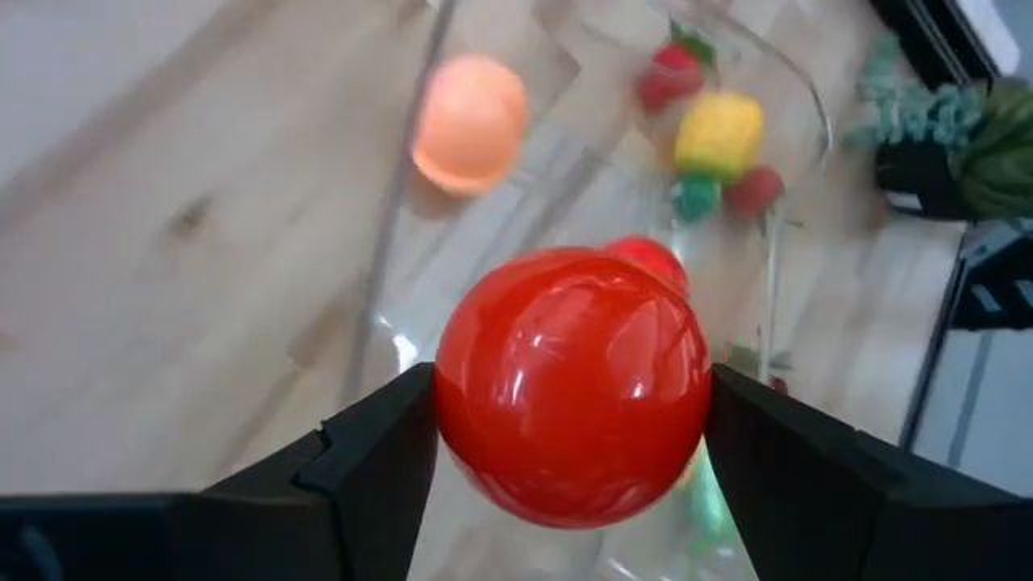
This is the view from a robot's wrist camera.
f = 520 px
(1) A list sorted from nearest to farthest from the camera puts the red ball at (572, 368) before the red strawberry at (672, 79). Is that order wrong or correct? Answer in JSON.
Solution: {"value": "correct"}
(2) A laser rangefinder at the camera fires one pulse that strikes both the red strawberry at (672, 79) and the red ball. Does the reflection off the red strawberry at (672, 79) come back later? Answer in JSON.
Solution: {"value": "yes"}
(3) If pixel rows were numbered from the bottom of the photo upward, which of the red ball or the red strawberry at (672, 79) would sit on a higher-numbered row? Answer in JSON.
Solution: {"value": "the red strawberry"}
